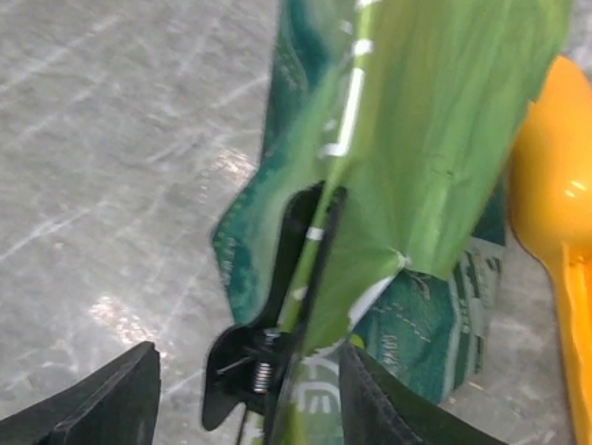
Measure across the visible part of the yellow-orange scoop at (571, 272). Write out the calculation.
Real size ≈ 18.9 cm
Edges: (570, 403), (575, 67)
Apparent size = √((575 - 570)² + (403 - 67)²) = 336 px
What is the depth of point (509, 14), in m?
0.189
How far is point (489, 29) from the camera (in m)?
0.184
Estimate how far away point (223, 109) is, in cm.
34.1
